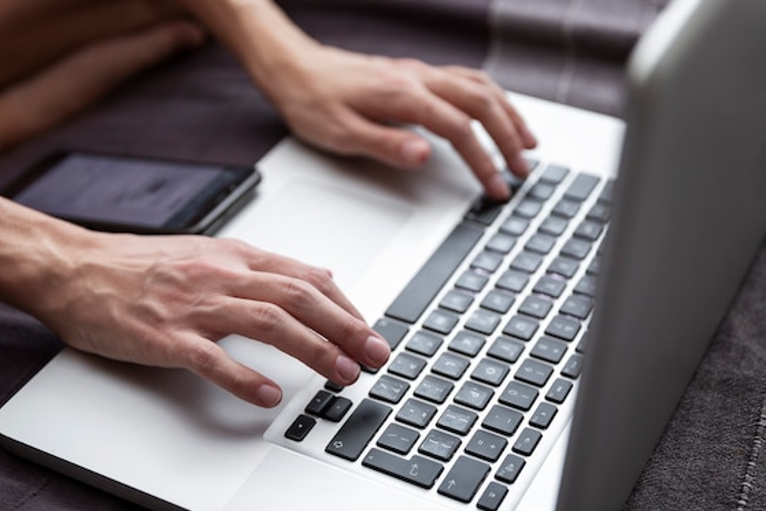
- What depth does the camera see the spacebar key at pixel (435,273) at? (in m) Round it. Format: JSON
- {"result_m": 0.81}
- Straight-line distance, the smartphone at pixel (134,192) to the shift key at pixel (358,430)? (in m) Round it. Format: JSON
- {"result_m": 0.23}
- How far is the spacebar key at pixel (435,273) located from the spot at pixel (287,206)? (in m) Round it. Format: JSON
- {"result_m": 0.11}
